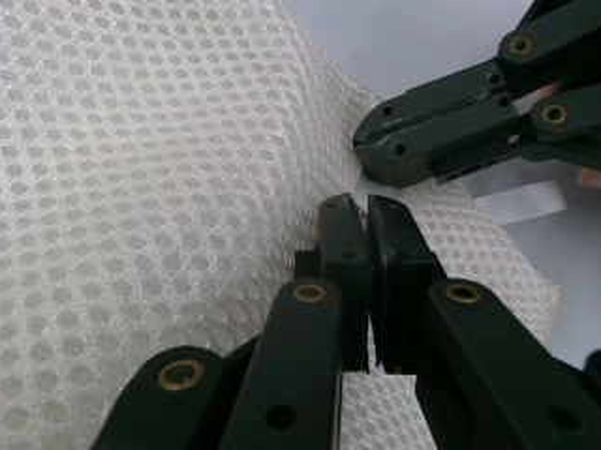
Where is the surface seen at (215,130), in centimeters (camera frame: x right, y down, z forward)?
(-2.1, -2.3, 10.0)

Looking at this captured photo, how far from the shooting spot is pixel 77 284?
0.082 metres

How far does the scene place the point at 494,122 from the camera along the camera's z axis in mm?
97

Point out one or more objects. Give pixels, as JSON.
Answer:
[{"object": "mesh", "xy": [109, 188]}]

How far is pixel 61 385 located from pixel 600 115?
12.5cm

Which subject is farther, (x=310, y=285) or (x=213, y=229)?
(x=213, y=229)

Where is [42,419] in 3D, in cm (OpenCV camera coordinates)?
(-4.6, 3.4, 7.4)

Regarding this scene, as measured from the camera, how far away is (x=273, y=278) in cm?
9.1

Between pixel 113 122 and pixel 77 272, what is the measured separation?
0.037 metres

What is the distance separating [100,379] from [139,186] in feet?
0.132

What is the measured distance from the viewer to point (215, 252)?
89 millimetres

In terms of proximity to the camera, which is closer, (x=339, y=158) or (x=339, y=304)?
(x=339, y=304)

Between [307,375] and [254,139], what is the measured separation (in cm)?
6.5

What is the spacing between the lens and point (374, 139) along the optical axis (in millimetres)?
112

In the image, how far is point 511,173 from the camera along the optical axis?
0.153 meters

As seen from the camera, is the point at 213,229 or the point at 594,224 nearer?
the point at 213,229

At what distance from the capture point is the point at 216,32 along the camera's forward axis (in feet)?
0.350

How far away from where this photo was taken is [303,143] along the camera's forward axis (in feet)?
0.343
